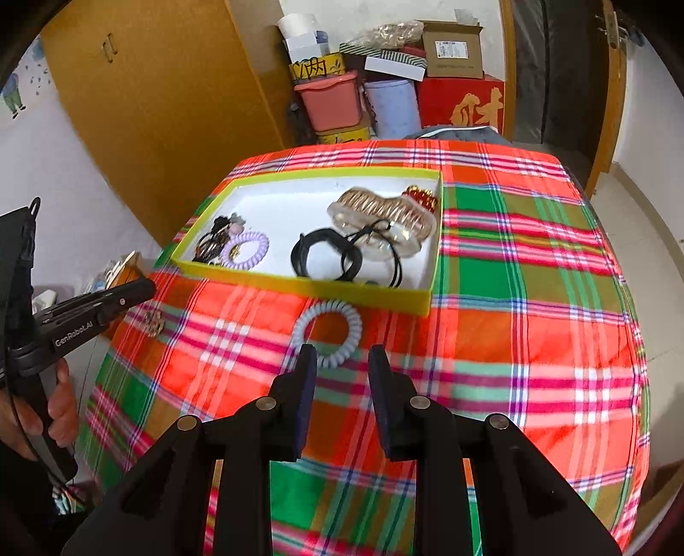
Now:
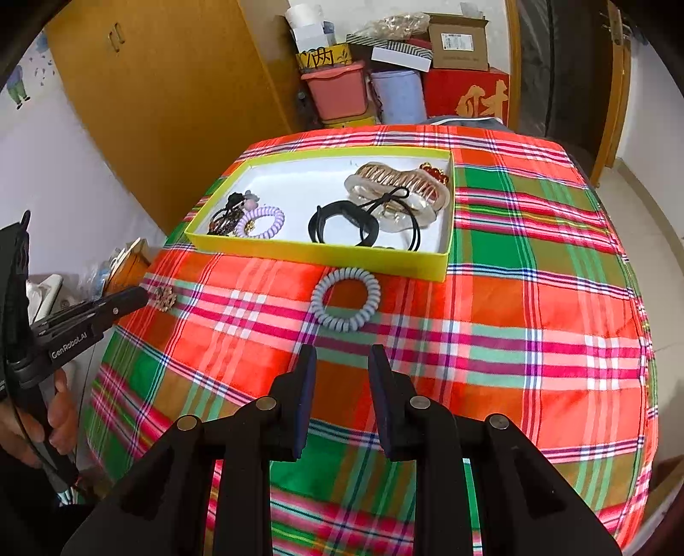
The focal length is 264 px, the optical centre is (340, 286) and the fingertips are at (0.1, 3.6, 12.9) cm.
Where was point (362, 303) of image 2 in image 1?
[343, 338]
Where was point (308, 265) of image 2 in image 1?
[290, 296]
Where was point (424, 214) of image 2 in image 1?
[407, 246]
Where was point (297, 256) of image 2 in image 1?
[280, 287]
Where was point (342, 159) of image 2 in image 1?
[329, 180]
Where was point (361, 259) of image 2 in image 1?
[342, 293]
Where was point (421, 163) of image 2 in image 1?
[409, 185]
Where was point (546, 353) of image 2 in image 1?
[532, 388]
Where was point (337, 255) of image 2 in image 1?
[319, 288]
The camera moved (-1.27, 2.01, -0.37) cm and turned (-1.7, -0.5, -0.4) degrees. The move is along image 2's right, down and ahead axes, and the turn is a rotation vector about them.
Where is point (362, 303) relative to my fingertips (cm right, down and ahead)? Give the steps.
Same point in image 1: (343, 338)
Lens distortion: small
Without the rotation = (343, 338) rotated by (1.7, 0.5, 0.4) degrees = (345, 330)
Disparity in y = 330 − 303 = 27 px
Pixels from centre = 330 − 286 = 44 px
Depth = (focal length × move down − pixels from centre × move ahead) ÷ disparity = (264 × 2.01 − 44 × (-0.37)) ÷ 27 = (530.64 − (-16.28)) ÷ 27 = 546.92 ÷ 27 = 20.3 cm
Right of the camera = (x − centre x) × depth ÷ focal length = (362 − 340) × 20.3 ÷ 264 = 1.7 cm
Down from the camera = (y − centre y) × depth ÷ focal length = (303 − 286) × 20.3 ÷ 264 = 1.3 cm
Offset = (right, down, depth) − fingertips = (1.7, 1.3, 20.3) − (0.1, 3.6, 12.9) = (1.6, -2.3, 7.4) cm
Would the fingertips close on that exact spot? no
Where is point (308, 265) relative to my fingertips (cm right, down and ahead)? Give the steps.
Same point in image 1: (290, 296)
Lens distortion: small
Without the rotation = (290, 296) rotated by (1.7, 0.5, 0.4) degrees = (292, 288)
Disparity in y = 288 − 265 = 23 px
Pixels from centre = 288 − 286 = 2 px
Depth = (focal length × move down − pixels from centre × move ahead) ÷ disparity = (264 × 2.01 − 2 × (-0.37)) ÷ 23 = (530.64 − (-0.74)) ÷ 23 = 531.38 ÷ 23 = 23.1 cm
Right of the camera = (x − centre x) × depth ÷ focal length = (308 − 340) × 23.1 ÷ 264 = -2.8 cm
Down from the camera = (y − centre y) × depth ÷ focal length = (265 − 286) × 23.1 ÷ 264 = -1.8 cm
Offset = (right, down, depth) − fingertips = (-2.8, -1.8, 23.1) − (0.1, 3.6, 12.9) = (-2.9, -5.4, 10.2) cm
Would the fingertips close on that exact spot? no
